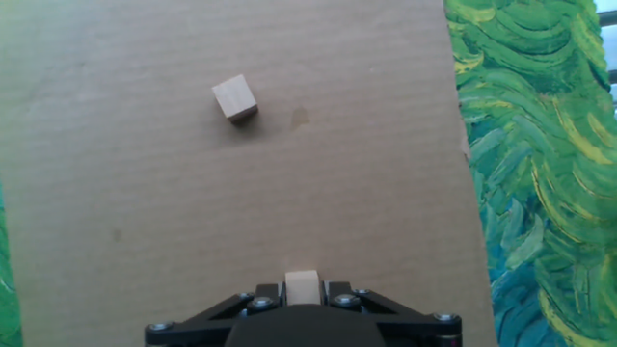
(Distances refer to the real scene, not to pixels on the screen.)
(1) What's the distance between the point at (25,191) and the point at (125,108)? A rough figure will do. Spell it out.
Solution: eight centimetres
(2) What depth would a depth sensor at the camera report for the point at (125,108)? A rough figure will do. Spell it out.
Solution: twenty-seven centimetres
(3) Taking 14 centimetres as the threshold, is the point at (318,271) beyond it from the camera? True or false?
Solution: true
(4) If I'm looking through this camera, how far away is the point at (25,191)? A rough figure will do. Spell it out.
Solution: twenty-six centimetres
(5) What is the depth value of the point at (368,120)? A rough figure will do. Spell it out.
Solution: twenty-eight centimetres
(6) What is the Euclidean distance between the point at (368,120) and the point at (318,271)? A rough figure will do. Spell it out.
Solution: ten centimetres
